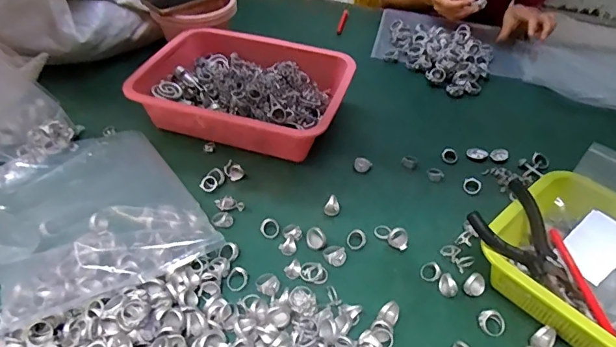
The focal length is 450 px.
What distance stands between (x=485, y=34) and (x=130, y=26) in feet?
2.261

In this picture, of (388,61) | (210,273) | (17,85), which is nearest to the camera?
(210,273)

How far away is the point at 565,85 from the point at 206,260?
2.318 ft

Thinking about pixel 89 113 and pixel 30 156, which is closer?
pixel 30 156

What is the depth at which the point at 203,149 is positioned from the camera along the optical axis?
65.0 centimetres

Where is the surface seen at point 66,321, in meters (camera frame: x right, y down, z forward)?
(-0.239, 0.147, 0.442)

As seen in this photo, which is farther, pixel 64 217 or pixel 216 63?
pixel 216 63

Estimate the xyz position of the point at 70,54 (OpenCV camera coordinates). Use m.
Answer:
(-0.406, -0.203, 0.763)

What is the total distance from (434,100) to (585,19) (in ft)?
4.446

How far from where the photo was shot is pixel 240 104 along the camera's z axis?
64.5 cm

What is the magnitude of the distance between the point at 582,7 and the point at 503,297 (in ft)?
5.409

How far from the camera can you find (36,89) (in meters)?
0.694

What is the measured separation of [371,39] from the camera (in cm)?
92.2

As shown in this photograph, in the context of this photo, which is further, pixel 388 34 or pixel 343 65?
pixel 388 34

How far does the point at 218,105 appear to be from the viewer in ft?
2.128

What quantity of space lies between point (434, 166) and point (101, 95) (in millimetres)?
565

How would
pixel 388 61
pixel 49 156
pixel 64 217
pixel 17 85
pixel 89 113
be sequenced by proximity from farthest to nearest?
1. pixel 388 61
2. pixel 89 113
3. pixel 17 85
4. pixel 49 156
5. pixel 64 217

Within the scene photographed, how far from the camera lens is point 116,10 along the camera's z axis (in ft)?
2.513

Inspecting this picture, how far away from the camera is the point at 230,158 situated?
2.049ft

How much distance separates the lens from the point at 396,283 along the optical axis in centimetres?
50.1

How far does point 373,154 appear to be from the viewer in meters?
0.665

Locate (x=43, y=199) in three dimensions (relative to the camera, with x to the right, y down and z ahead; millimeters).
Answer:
(-339, 34, 572)

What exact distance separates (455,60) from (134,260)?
0.634 m
